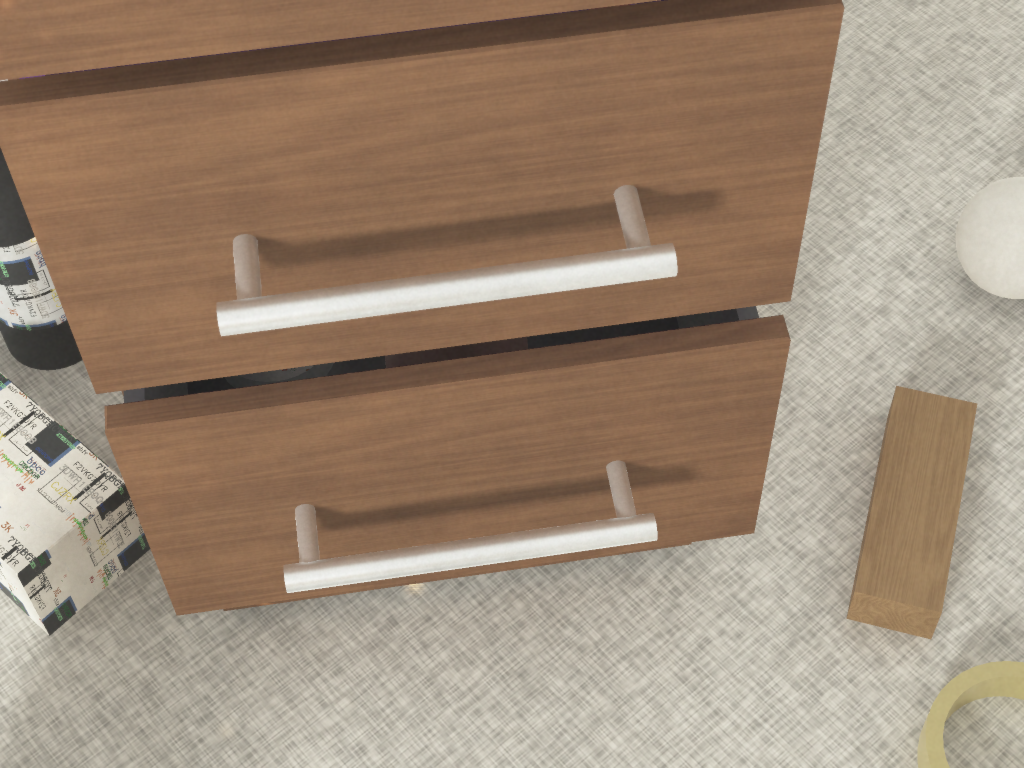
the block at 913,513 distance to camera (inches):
36.5
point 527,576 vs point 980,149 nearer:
point 527,576
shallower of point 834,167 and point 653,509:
point 653,509
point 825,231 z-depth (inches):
42.4
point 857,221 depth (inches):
42.6
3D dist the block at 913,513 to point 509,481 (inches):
12.5
